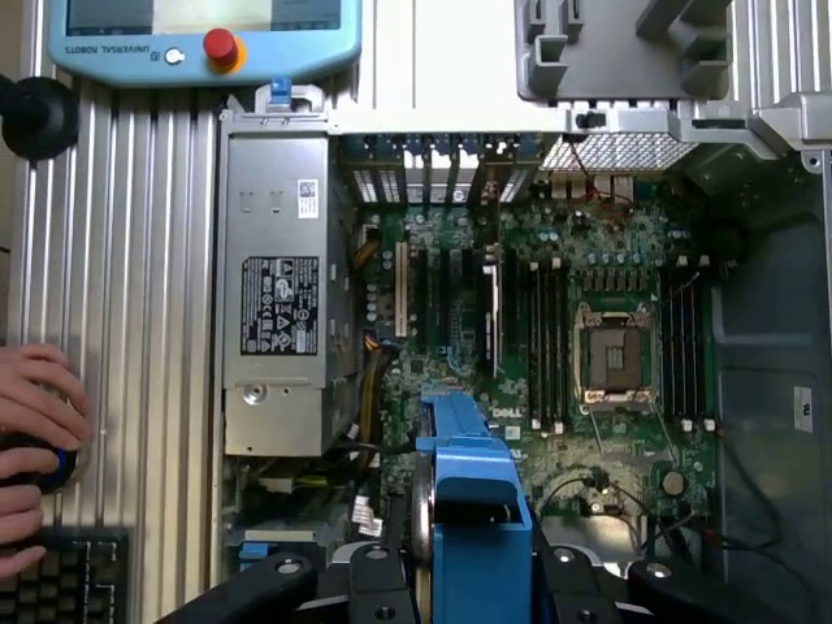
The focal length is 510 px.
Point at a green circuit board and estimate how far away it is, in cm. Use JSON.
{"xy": [564, 263], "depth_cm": 45.9}
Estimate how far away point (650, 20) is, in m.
0.478
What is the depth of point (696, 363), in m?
0.470
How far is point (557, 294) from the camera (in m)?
0.473
